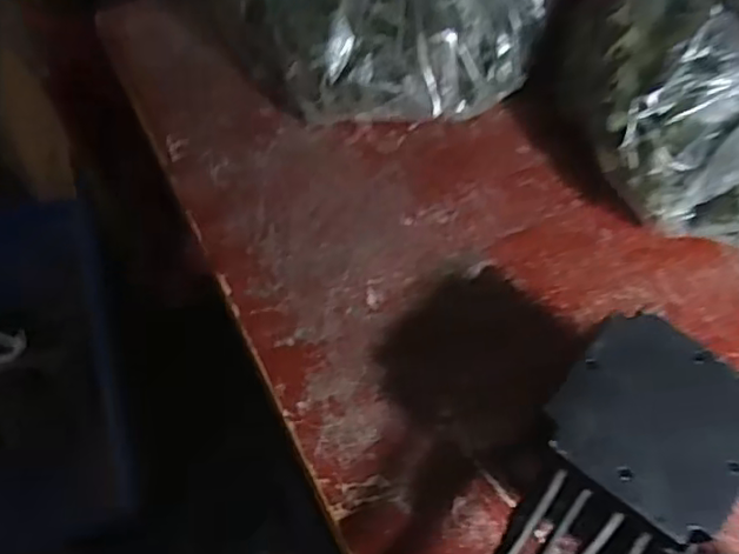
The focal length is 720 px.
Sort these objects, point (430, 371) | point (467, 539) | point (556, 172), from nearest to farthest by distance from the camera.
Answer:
point (467, 539) < point (430, 371) < point (556, 172)

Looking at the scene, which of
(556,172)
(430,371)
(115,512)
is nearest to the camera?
(430,371)

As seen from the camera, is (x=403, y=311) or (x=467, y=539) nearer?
(x=467, y=539)

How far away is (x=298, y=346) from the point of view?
32.3 cm

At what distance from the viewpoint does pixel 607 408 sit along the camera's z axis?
271mm

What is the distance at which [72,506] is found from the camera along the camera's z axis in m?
0.706

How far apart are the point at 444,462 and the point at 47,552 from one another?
1.809ft

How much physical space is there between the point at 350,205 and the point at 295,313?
68 millimetres

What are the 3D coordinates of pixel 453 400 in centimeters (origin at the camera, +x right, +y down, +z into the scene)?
(3.7, 5.7, 31.9)

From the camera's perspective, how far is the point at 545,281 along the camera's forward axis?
35.9 cm

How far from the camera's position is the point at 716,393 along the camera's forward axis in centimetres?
28.1

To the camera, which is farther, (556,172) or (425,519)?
(556,172)

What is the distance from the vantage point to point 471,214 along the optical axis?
37.4 centimetres

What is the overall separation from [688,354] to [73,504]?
63.5 cm

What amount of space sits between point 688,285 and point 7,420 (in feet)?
2.021

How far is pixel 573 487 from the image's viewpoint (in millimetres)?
263

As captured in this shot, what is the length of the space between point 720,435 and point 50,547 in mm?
645

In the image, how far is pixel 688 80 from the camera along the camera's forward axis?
35.3 centimetres

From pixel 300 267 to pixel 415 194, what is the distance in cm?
7.5

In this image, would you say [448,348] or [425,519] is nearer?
[425,519]

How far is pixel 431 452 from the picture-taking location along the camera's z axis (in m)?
0.305

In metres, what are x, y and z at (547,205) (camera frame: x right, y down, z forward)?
(0.092, -0.035, 0.383)

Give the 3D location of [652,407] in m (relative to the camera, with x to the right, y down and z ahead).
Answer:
(0.107, 0.051, 0.274)
